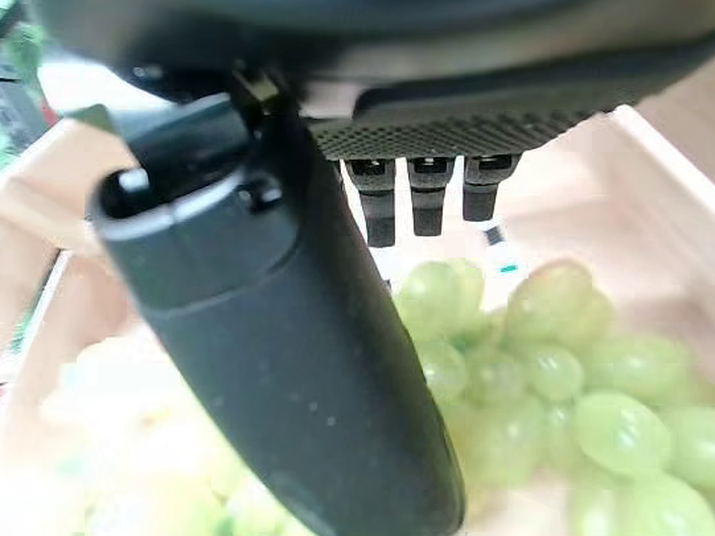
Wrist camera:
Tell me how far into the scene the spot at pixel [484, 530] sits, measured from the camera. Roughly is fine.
148 mm

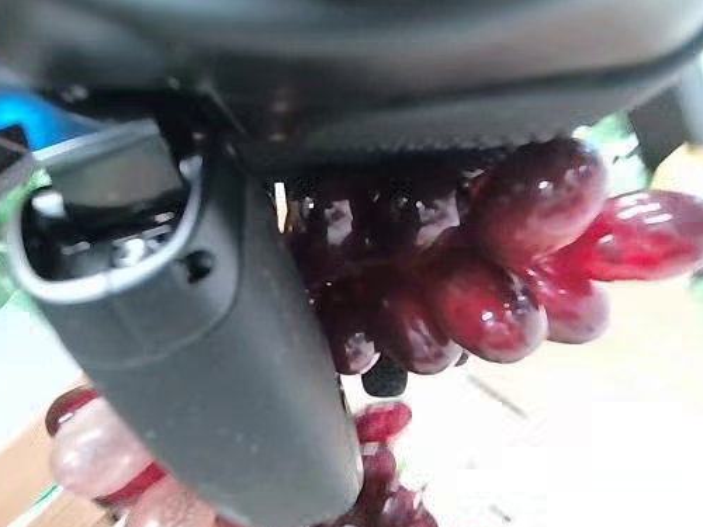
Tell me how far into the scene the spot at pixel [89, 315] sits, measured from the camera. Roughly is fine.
53 mm

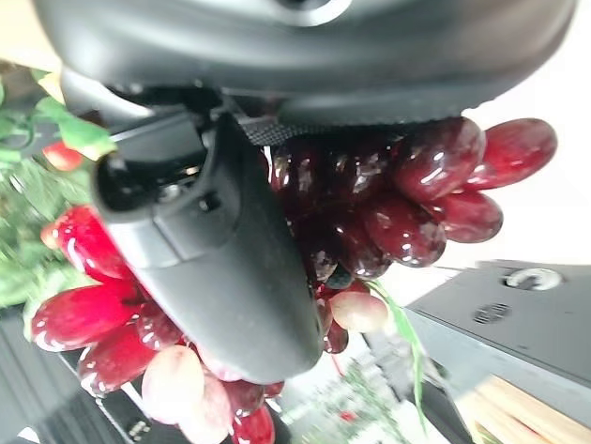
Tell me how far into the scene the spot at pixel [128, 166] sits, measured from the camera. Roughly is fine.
61 mm

